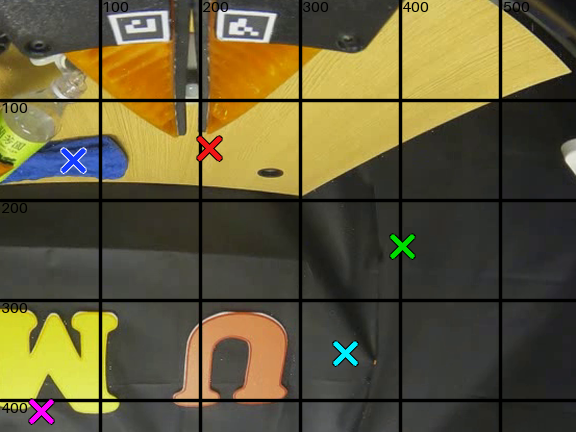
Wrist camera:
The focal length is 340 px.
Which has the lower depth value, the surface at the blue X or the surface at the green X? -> The surface at the blue X
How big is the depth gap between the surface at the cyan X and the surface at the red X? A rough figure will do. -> 32 centimeters
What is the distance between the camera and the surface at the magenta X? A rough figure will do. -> 51 centimeters
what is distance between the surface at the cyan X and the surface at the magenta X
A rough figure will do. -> 86 centimeters
